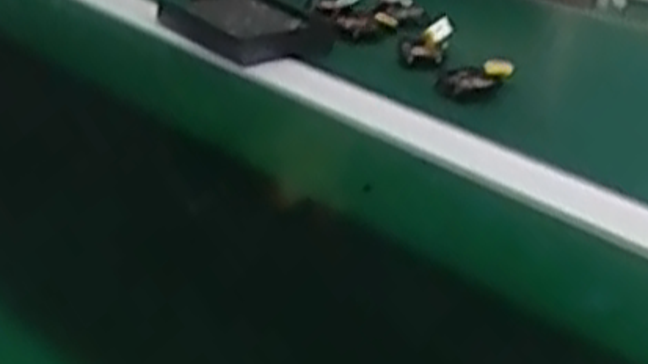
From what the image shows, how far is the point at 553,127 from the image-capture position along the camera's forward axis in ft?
2.747

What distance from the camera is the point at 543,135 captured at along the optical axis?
83.5cm

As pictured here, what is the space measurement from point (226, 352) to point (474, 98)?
259 mm

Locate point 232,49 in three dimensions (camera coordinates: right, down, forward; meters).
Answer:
(-0.069, -0.101, 0.857)

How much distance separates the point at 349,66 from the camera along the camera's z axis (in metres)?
0.876

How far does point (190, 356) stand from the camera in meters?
0.745

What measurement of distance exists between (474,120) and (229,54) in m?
0.188

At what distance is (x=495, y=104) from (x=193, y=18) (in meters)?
0.252

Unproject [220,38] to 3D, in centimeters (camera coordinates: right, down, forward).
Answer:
(-8.1, -11.2, 88.2)

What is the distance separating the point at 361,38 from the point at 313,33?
4.3 centimetres

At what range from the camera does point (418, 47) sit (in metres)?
0.885

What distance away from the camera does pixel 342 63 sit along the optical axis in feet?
2.874

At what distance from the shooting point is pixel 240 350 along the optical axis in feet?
2.446

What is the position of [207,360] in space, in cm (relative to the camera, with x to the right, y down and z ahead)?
(-7.7, 11.8, 74.9)

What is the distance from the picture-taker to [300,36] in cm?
88.6

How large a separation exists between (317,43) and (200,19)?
0.098 m

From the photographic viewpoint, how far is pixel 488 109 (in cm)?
82.5
